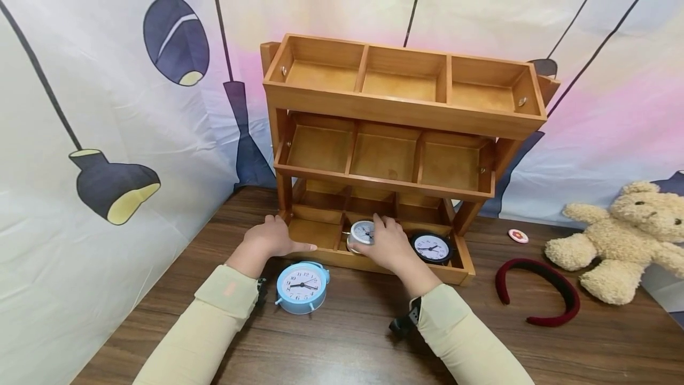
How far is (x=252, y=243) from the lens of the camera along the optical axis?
39.0cm

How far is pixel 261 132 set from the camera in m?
0.58

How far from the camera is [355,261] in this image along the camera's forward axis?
0.50 metres

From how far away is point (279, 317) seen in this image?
42.8 cm

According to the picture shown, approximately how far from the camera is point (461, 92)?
1.396 feet

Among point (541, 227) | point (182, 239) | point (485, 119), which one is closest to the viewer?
point (485, 119)

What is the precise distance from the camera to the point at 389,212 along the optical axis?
686 mm

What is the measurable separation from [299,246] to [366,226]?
16.0 centimetres

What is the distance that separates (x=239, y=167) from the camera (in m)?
0.64

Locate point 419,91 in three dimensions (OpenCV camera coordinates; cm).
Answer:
(11.6, -18.7, 42.1)

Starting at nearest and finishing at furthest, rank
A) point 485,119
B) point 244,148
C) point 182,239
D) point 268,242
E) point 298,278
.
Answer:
1. point 485,119
2. point 268,242
3. point 298,278
4. point 182,239
5. point 244,148

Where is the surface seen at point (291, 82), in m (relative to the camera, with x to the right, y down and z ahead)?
(-0.097, -0.201, 0.416)

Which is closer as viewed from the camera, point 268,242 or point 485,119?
point 485,119

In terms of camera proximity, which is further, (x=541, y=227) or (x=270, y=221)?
(x=541, y=227)

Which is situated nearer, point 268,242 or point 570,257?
point 268,242

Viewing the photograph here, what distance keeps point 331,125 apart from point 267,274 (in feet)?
1.14

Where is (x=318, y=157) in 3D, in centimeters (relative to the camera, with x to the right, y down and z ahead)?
(-6.5, -7.9, 51.5)

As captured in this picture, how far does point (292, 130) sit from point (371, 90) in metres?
0.18

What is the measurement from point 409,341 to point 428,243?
21.5cm

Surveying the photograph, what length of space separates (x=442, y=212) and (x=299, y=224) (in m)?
0.37

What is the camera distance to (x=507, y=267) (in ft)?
1.77

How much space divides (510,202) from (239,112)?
70.3 centimetres

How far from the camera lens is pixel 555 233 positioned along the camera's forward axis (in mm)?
680
